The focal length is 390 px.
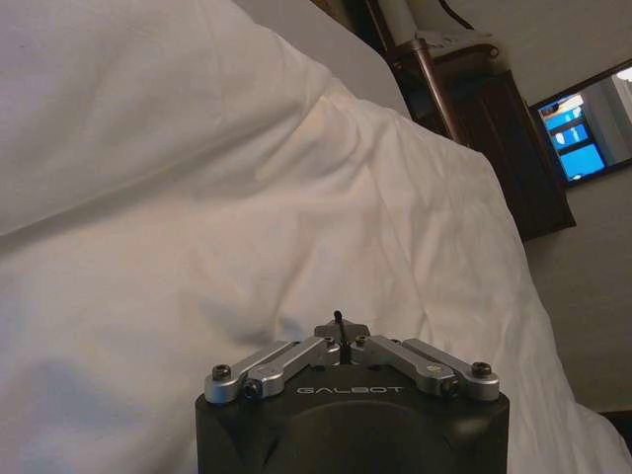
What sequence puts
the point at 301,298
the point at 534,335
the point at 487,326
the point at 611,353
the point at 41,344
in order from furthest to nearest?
the point at 611,353 > the point at 534,335 > the point at 487,326 > the point at 301,298 > the point at 41,344

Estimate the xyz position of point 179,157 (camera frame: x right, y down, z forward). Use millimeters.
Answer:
(-69, -42, 194)

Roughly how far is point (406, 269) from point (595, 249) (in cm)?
330.2

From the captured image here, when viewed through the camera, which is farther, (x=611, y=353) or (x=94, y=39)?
(x=611, y=353)

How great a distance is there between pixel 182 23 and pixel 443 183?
20.21 inches

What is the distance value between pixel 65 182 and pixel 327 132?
22.5 cm

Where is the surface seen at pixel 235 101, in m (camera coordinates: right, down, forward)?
(-0.047, -0.081, 0.222)

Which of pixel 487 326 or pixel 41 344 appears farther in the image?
pixel 487 326

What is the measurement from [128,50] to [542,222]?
2981mm

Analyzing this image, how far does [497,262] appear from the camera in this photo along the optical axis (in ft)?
2.63

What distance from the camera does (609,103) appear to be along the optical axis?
2.76m

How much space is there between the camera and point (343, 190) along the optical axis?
0.34 meters

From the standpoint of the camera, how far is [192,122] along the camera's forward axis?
195 mm

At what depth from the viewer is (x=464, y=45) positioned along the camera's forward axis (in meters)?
2.54

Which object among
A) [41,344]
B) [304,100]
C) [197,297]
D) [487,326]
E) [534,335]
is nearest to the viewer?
[41,344]

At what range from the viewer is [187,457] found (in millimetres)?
146

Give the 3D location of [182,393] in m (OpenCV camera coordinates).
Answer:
(-0.053, 0.060, 0.152)

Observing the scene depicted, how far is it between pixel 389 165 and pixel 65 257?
362mm

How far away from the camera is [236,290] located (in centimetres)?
19.8

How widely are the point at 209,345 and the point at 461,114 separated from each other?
298.9 cm

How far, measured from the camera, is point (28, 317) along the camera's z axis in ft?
0.42

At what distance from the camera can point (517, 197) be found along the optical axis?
271.0 centimetres

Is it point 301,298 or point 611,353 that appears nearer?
point 301,298
